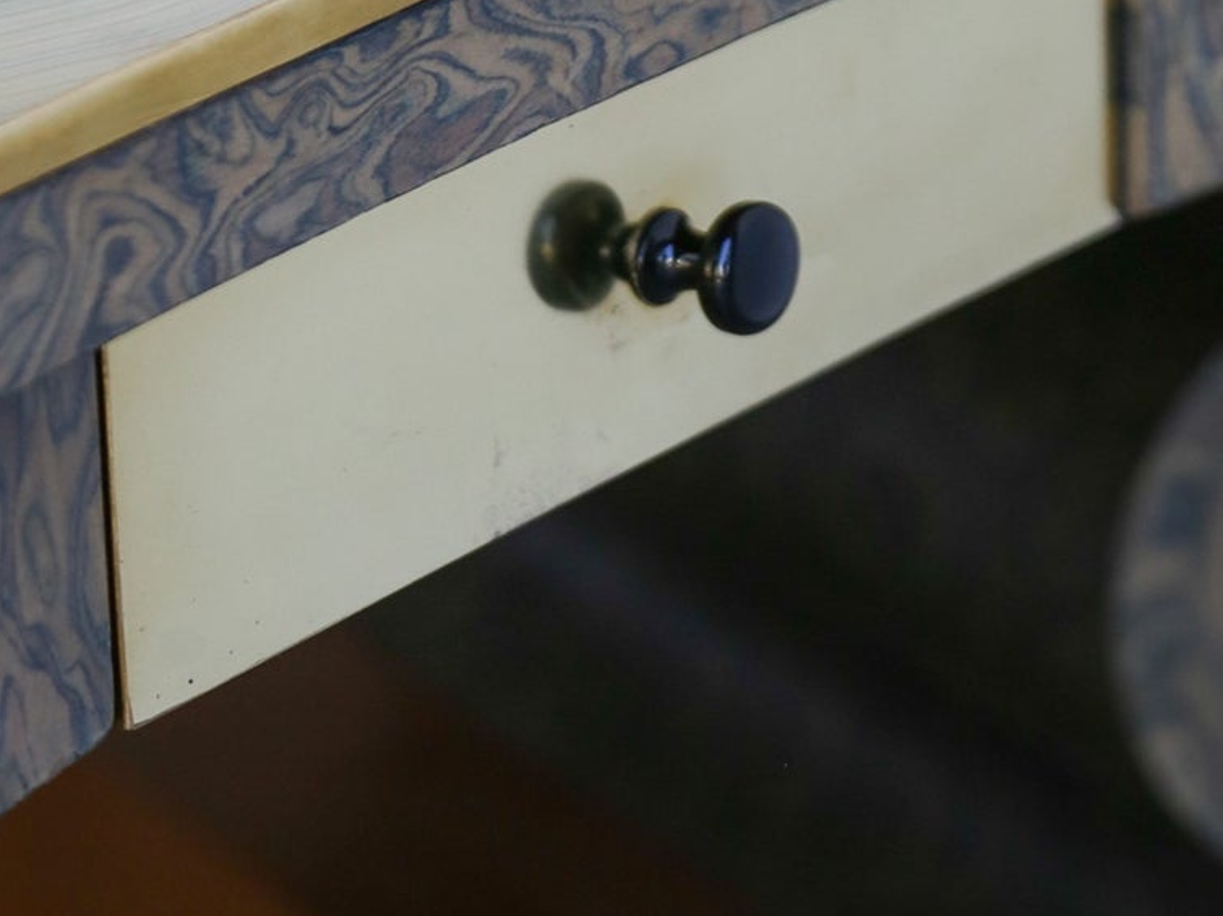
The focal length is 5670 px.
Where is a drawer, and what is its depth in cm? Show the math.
Position in the image: (536, 396)
Edge pixels: (114, 565), (1098, 20)
Size in the image = sqrt((1098 - 114)^2 + (565 - 20)^2) = 1125 px
Real size ≈ 24.0 cm
Depth = focal length * real size / size in the image = 5670 * 24.0 / 1125 = 121.0 cm
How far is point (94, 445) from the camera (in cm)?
110.8
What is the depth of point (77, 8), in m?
1.086
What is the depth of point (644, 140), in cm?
122.2
